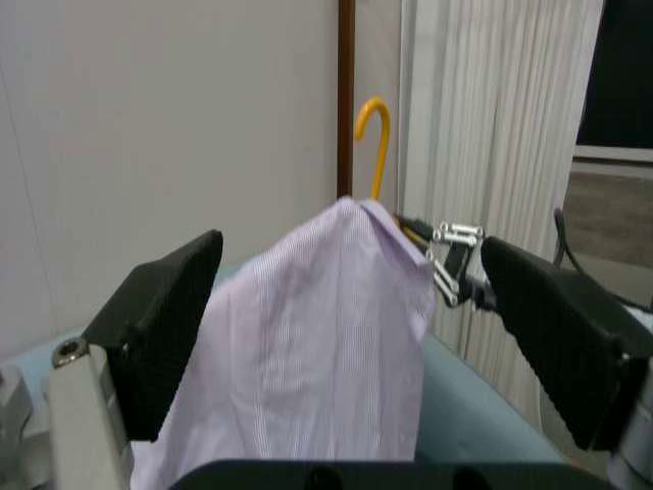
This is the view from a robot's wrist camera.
Determine whether the spot at pixel (364, 35) is positioned at a distance of less than 30 inches from the camera. True or false?
False.
What's the z-distance of the spot at pixel (328, 126) from the camera in inches?
37.4 inches.
How far does the camera sit from the spot at pixel (230, 160) in inches?
It's roughly 28.7 inches from the lens.
Which is nearest the camera out of the spot at pixel (199, 186) and the spot at pixel (130, 92)?
The spot at pixel (130, 92) is nearer.
The spot at pixel (130, 92) and the spot at pixel (480, 95): distance in inches?
They're about 37.1 inches apart.
How far away does the spot at pixel (480, 95) sit from the point where this was shot in inches?
It's about 40.0 inches away.
Range to the spot at pixel (489, 107) in inches?
The camera is 39.4 inches from the spot at pixel (489, 107).
